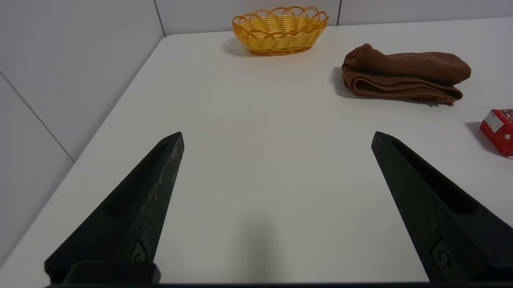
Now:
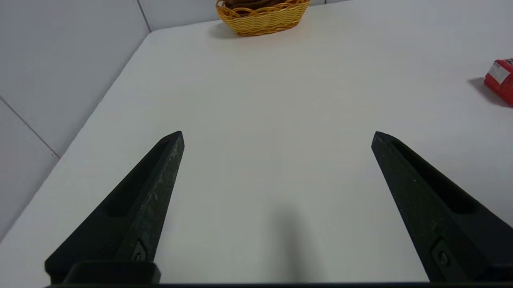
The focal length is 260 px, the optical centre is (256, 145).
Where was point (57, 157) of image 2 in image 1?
[72, 161]
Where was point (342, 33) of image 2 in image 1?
hidden
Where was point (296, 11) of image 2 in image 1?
[312, 36]
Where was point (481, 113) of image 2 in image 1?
[475, 158]
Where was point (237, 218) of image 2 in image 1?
[244, 241]
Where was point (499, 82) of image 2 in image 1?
[493, 131]
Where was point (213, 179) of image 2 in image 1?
[223, 199]
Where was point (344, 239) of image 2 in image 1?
[342, 271]
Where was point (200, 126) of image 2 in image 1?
[212, 143]
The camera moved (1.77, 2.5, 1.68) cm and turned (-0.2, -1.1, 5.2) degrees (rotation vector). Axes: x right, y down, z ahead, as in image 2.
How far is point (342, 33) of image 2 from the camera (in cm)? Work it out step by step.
Same point in image 1: hidden, so can't triangulate
Depth by eye ≈ 44.3 cm
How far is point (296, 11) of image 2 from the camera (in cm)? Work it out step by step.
Same point in image 1: (312, 36)
Lens distortion: small
Without the rotation = (312, 36) rotated by (0.2, 1.1, -5.2) degrees = (307, 30)
Shift in y = 30 - 11 = 19 px
Pixels from centre = 30 - 145 = -115 px
Depth = (focal length * move down - pixels from centre * move ahead) / shift = (260 * 2.5 - (-115) * 1.68) / 19 = (650 - (-193.2)) / 19 = 843.2 / 19 = 44.4 cm
